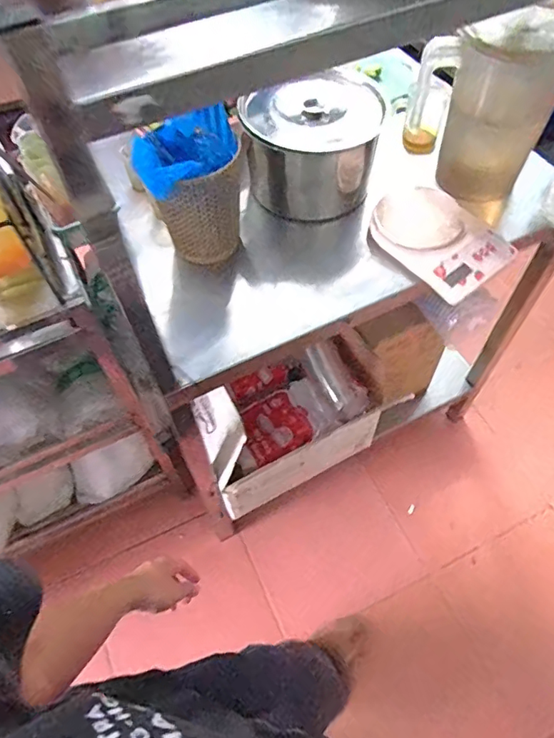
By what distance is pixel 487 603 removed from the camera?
1.267 metres

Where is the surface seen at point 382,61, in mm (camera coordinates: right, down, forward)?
(219, -640, 1052)

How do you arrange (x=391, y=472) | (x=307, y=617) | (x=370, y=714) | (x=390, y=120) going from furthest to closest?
(x=391, y=472) > (x=307, y=617) > (x=370, y=714) > (x=390, y=120)

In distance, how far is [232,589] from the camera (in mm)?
1315

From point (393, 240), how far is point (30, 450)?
0.745 meters

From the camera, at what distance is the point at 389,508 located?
138.1cm

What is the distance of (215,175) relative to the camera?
0.664 m

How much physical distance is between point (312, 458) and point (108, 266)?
55.7 cm

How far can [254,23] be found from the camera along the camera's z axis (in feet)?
1.324

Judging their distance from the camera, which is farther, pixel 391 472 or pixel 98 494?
pixel 391 472

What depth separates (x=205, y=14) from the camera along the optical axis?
1.212 feet

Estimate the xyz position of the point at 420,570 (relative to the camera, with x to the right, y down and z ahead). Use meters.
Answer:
(0.367, 0.514, 1.291)

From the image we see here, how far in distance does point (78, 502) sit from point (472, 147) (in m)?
1.128

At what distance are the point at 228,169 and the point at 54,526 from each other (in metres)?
0.972

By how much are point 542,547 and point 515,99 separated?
44.35 inches

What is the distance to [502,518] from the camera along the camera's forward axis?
138.8 cm

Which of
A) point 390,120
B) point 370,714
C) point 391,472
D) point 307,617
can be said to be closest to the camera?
point 390,120

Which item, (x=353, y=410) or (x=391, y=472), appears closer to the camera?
(x=353, y=410)

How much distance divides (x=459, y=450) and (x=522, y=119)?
0.974 metres

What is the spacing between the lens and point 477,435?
1517 millimetres

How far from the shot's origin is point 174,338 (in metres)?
0.839

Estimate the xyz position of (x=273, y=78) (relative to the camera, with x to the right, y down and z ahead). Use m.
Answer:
(-0.003, -0.247, 0.430)

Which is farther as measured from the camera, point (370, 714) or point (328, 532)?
point (328, 532)
